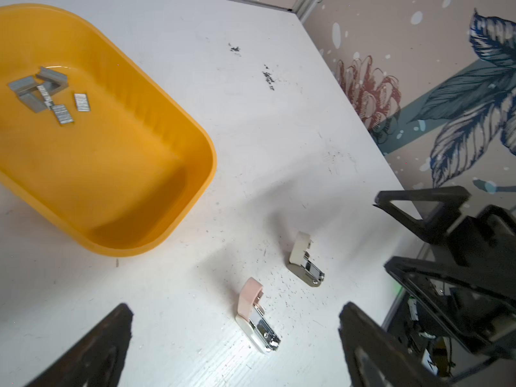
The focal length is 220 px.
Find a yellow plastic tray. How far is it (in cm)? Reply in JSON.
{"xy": [114, 173], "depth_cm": 25.6}
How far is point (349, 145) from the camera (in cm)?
53.9
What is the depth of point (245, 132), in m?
0.386
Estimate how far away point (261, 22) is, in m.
0.553
